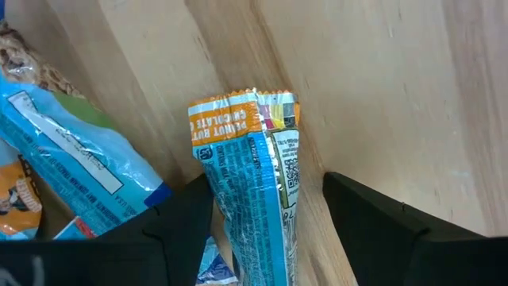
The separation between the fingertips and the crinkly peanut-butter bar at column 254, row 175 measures 1 inch.
